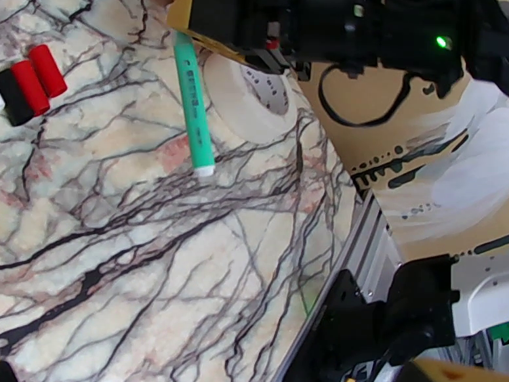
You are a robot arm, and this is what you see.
Suppose the masking tape roll stays put and the gripper edges left from the camera's view. Does the gap between them shrink?
no
Fill the blank with right or left so the sentence is incorrect for the camera view: 'The gripper is not to the ___ of the masking tape roll.'
left
